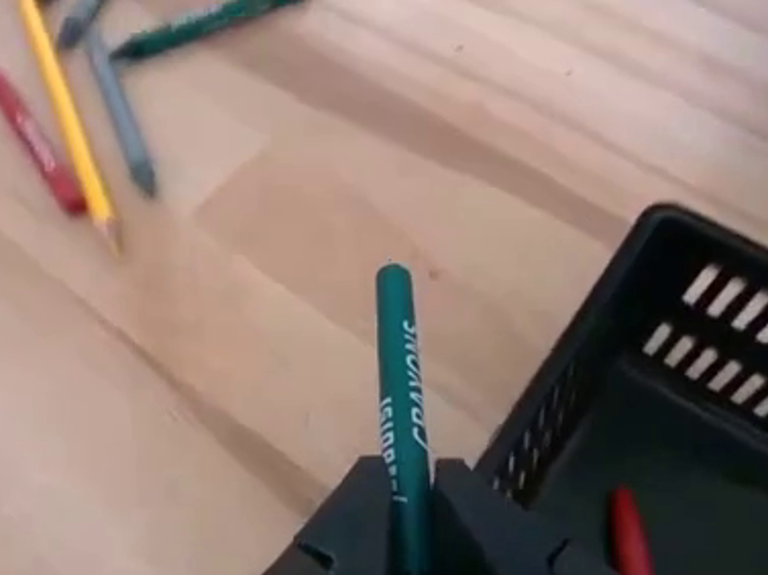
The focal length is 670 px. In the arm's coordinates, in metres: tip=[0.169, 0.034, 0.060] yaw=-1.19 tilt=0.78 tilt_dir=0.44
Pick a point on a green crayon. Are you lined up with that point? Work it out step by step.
Green crayon: pixel (400, 408)
Where the gripper would land if lowered vertically: (412, 558)
Gap right in the image: about -0.002 m
Gap up in the image: about 0.013 m
Image right, in the arm's axes = (cos(yaw), sin(yaw)) = (cos(-1.19), sin(-1.19)) = (0.372, -0.928)
Image up, in the arm's axes = (-sin(yaw), cos(yaw)) = (0.928, 0.372)
Move = gap right * image right + gap up * image up = -0.002 * (0.372, -0.928) + 0.013 * (0.928, 0.372) = (0.011, 0.007) m
Target = tip + move = (0.169, 0.034) + (0.011, 0.007) = (0.180, 0.041) m
Length of the move = sqrt(0.011^2 + 0.007^2) = 0.013 m
Lined up (within 0.02 m)? 0.013 < 0.02, so yes
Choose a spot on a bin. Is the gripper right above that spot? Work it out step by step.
Bin: pixel (766, 439)
Where the gripper would land if lowered vertically: (412, 558)
Gap right in the image: about 0.104 m
Gap up in the image: about 0.033 m
Image right, in the arm's axes = (cos(yaw), sin(yaw)) = (cos(-1.19), sin(-1.19)) = (0.372, -0.928)
Image up, in the arm's axes = (-sin(yaw), cos(yaw)) = (0.928, 0.372)
Move = gap right * image right + gap up * image up = 0.104 * (0.372, -0.928) + 0.033 * (0.928, 0.372) = (0.069, -0.084) m
Target = tip + move = (0.169, 0.034) + (0.069, -0.084) = (0.238, -0.050) m
Length of the move = sqrt(0.069^2 + (-0.084)^2) = 0.109 m
Lined up (within 0.02 m)? 0.109 >= 0.02, so no
